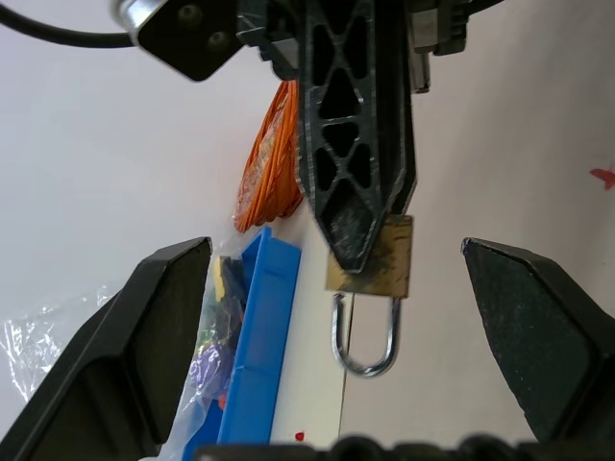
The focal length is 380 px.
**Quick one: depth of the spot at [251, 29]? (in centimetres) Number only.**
11.2

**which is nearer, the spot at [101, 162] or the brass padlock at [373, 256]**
brass padlock at [373, 256]

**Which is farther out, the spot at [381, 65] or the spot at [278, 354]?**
spot at [278, 354]

